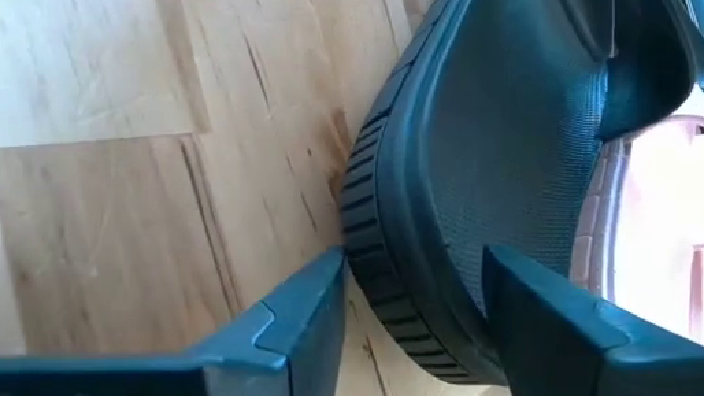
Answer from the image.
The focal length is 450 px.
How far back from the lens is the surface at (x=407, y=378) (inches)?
5.4 inches.
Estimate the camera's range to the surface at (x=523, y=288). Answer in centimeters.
8.0 centimeters.
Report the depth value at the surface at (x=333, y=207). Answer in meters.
0.133 meters.
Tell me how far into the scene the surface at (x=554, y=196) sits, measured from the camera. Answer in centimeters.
17.5 centimeters.
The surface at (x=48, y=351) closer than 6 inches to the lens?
Yep.
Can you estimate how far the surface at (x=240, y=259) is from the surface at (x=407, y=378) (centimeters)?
6.6 centimeters.
